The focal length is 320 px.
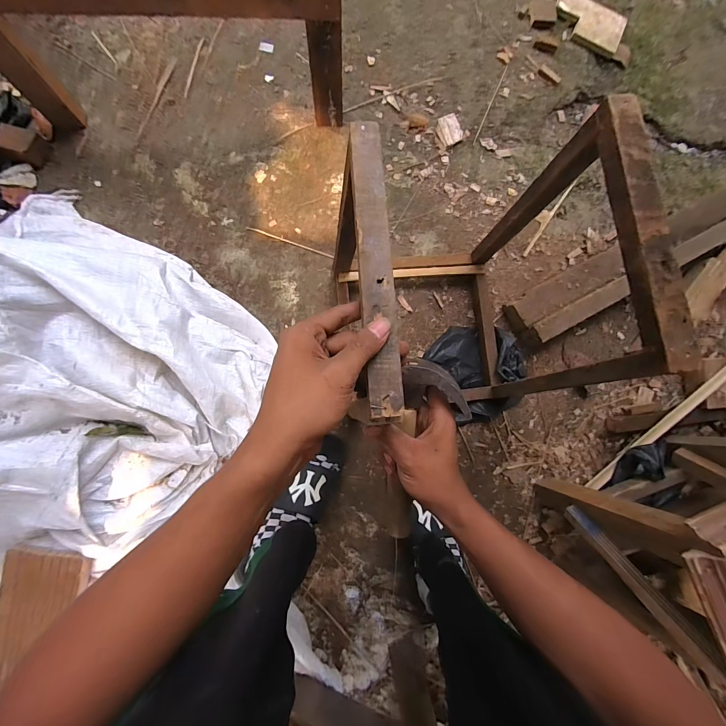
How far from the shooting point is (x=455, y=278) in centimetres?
65.4

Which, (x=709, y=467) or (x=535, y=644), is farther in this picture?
(x=709, y=467)

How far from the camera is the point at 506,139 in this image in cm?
71.3

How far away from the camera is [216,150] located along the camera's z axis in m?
0.664

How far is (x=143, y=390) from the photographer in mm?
500

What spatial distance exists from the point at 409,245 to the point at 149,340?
50.0 cm

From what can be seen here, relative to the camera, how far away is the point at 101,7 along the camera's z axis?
464mm

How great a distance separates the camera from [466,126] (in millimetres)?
708

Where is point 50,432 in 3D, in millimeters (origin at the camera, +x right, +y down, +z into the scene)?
(-464, 103, 478)

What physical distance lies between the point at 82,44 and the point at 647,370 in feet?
3.836

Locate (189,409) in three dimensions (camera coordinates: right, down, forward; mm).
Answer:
(-285, 77, 528)

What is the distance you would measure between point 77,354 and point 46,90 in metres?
0.514

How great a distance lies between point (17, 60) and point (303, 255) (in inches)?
21.60

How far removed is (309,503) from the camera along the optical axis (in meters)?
0.514

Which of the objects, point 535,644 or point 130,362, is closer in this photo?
point 535,644

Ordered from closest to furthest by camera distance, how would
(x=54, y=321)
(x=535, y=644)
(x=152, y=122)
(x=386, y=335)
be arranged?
(x=386, y=335) < (x=535, y=644) < (x=54, y=321) < (x=152, y=122)

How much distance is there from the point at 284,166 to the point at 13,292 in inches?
19.66

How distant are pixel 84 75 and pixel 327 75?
53.1 centimetres

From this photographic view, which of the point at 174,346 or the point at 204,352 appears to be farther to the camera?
the point at 204,352

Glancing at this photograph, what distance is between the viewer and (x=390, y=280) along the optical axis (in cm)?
26.6

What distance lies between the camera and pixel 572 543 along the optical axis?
607mm

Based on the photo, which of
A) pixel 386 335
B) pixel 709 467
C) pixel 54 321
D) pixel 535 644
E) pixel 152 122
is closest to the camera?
pixel 386 335

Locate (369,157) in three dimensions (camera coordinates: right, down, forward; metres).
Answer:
(0.005, -0.179, 0.280)
